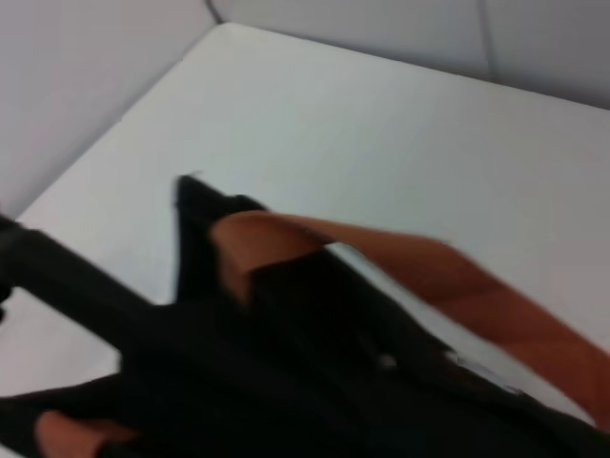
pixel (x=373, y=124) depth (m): 0.527
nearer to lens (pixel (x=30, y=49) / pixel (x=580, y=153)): pixel (x=580, y=153)
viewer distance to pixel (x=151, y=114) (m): 0.695
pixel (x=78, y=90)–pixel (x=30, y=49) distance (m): 0.073
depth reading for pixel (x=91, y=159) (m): 0.686
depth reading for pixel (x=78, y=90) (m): 0.711
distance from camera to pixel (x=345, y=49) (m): 0.626
